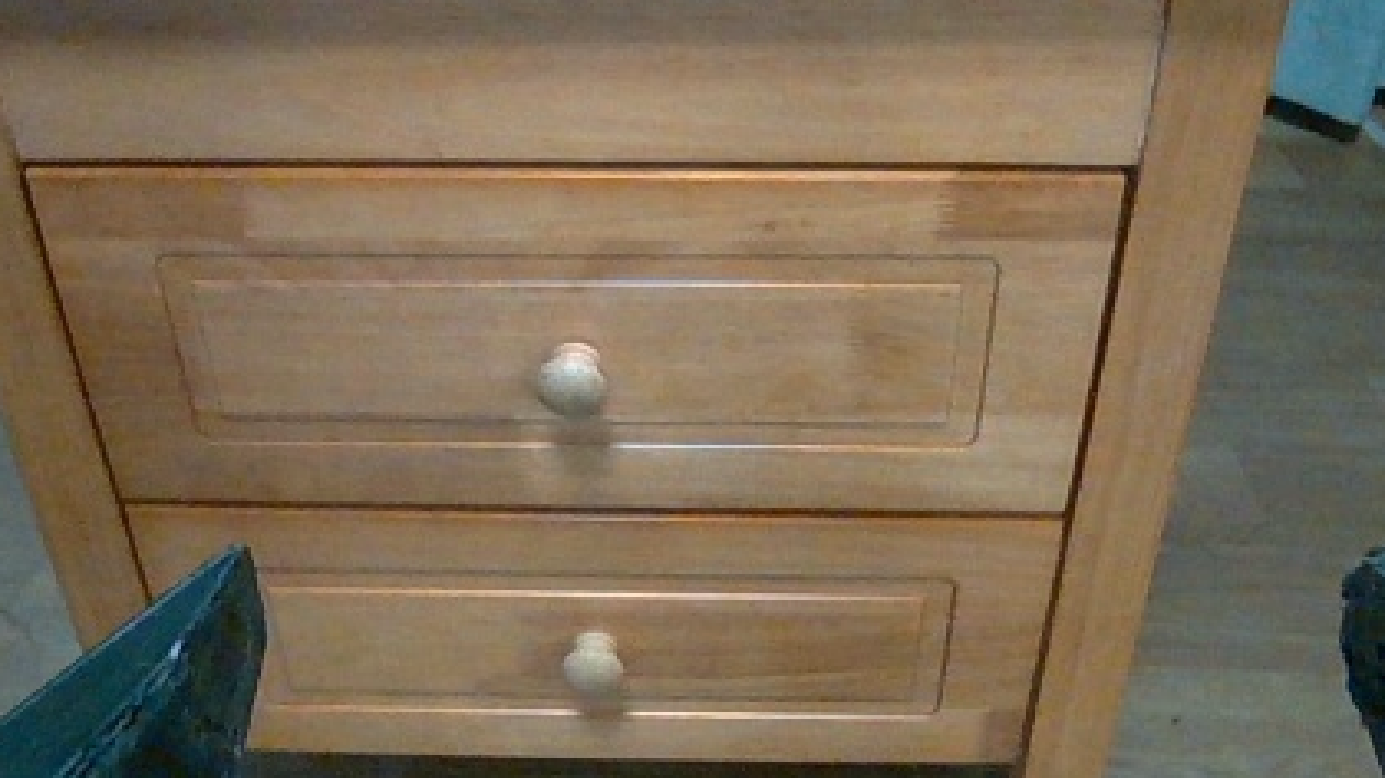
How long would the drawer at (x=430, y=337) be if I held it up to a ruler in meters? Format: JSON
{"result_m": 0.368}
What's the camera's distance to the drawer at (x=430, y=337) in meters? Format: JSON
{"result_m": 0.471}
